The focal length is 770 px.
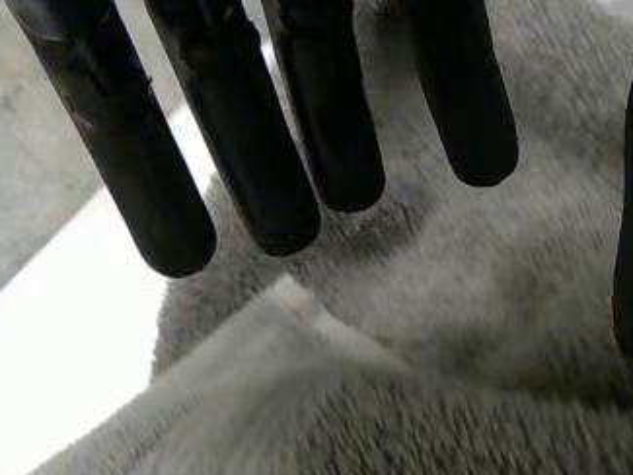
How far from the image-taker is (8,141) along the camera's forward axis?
0.728m

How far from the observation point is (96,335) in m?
0.429

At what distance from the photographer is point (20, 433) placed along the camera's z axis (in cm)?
38.2

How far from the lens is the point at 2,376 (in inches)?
18.69

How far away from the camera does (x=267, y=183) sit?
0.138 metres

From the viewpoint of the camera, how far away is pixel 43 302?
21.87 inches

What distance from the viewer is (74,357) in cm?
42.2
